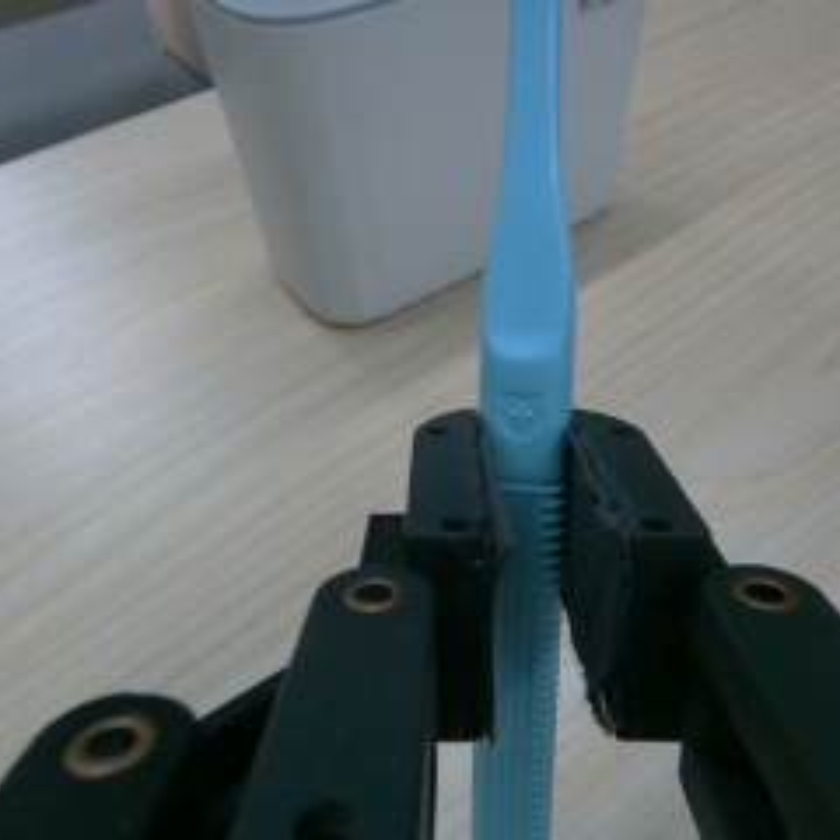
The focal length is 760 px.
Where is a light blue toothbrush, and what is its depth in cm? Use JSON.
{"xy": [530, 267], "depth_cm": 9.2}
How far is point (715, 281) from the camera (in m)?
0.294
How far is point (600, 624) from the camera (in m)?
0.081
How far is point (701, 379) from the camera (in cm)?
26.1
